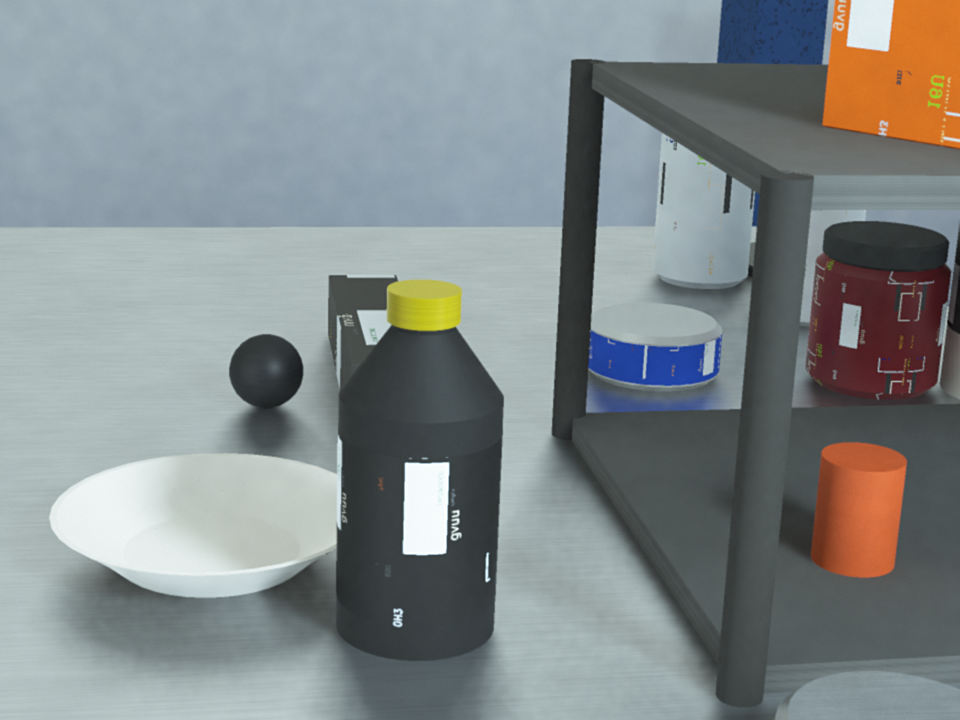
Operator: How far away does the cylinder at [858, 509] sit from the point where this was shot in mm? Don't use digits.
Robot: seven hundred forty-four millimetres
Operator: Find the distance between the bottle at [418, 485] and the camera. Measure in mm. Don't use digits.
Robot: six hundred sixty-six millimetres
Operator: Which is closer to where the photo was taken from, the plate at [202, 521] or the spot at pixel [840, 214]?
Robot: the plate at [202, 521]
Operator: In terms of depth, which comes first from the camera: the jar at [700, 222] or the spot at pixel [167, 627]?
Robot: the spot at pixel [167, 627]
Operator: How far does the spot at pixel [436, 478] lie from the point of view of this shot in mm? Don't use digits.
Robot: six hundred sixty-six millimetres
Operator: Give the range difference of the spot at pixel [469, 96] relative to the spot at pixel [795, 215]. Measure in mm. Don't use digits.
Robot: three thousand three hundred forty-seven millimetres
